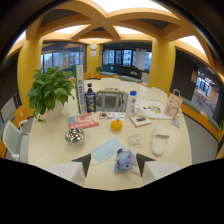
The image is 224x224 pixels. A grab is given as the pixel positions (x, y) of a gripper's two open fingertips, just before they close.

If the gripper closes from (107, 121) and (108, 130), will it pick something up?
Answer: No

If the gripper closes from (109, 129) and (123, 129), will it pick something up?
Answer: No

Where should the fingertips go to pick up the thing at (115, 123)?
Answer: [[109, 126], [122, 124]]

